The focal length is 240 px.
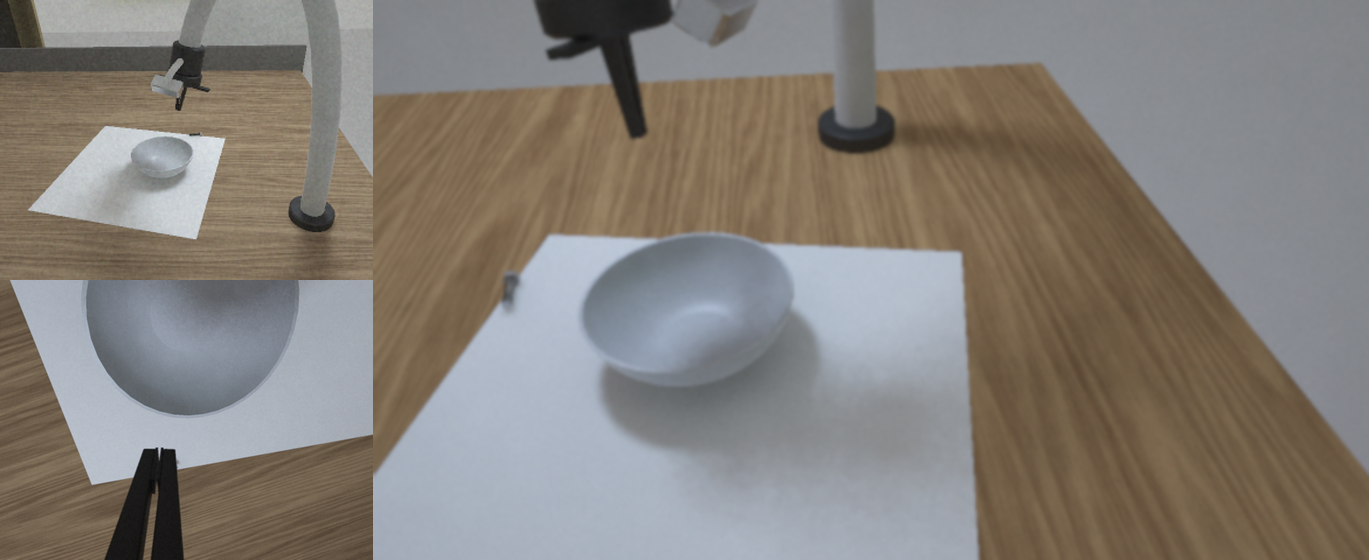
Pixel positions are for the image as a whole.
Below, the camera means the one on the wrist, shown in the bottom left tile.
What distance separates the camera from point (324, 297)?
0.23m

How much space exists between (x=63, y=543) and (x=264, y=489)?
0.970 feet

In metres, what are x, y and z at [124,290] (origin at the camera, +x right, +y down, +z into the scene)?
(-0.048, -0.100, 0.188)

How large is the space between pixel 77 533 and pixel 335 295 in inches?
16.33

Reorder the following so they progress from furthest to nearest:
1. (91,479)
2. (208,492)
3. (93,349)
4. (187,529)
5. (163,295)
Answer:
(187,529) → (208,492) → (91,479) → (163,295) → (93,349)

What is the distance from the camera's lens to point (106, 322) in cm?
18.5

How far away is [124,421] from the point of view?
262mm

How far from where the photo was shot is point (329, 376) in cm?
27.5

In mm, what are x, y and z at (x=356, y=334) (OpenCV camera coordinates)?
(177, -90, 255)

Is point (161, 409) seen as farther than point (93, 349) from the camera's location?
Yes

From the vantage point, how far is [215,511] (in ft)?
1.19

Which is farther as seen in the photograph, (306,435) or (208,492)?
(208,492)

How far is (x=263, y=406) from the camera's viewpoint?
0.28 meters

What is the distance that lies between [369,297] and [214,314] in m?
0.16

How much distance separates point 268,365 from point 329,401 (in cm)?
13.7

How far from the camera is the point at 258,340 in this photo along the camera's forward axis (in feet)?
0.70

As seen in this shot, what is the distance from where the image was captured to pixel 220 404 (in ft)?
0.71
